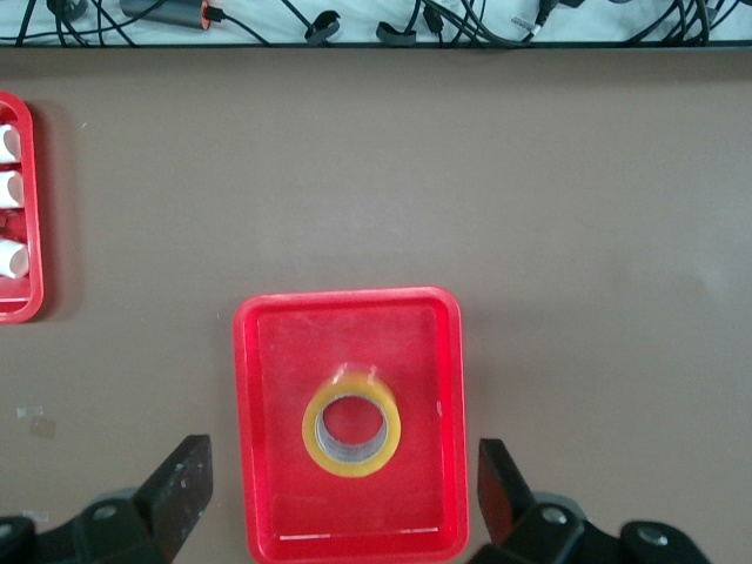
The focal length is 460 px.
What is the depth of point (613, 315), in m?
0.563
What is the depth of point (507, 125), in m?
0.552
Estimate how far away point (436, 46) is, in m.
0.544
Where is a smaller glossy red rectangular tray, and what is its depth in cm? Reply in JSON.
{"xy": [21, 294], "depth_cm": 54.3}
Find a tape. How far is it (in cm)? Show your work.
Pixel: (343, 458)
Edges: (302, 425), (400, 425)
Span in pixels = 400 - 302 = 98 px
Real span ~ 11.0 cm
Distance = focal length * real span / span in pixels = 460 * 11.0 / 98 = 51.6 cm
